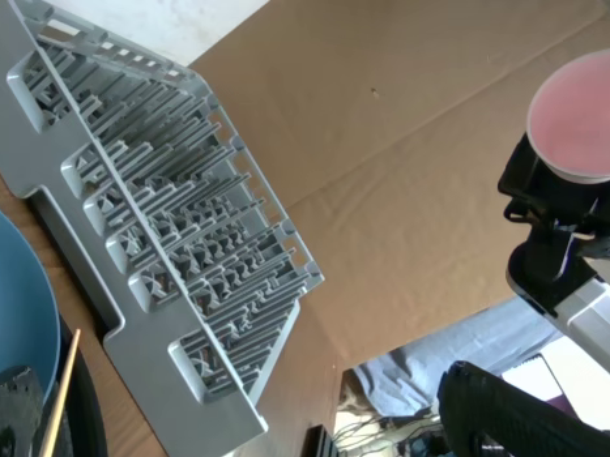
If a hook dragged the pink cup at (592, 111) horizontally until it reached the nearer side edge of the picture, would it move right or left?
right
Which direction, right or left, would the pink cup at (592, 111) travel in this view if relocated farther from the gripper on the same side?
right
